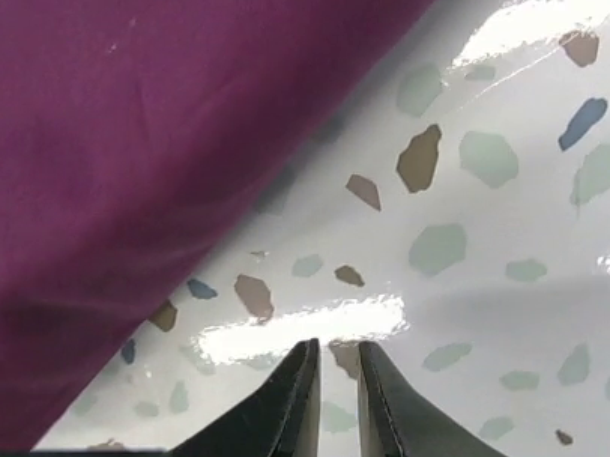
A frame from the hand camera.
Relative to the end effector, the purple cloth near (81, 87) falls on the left.
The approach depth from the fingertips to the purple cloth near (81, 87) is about four centimetres.
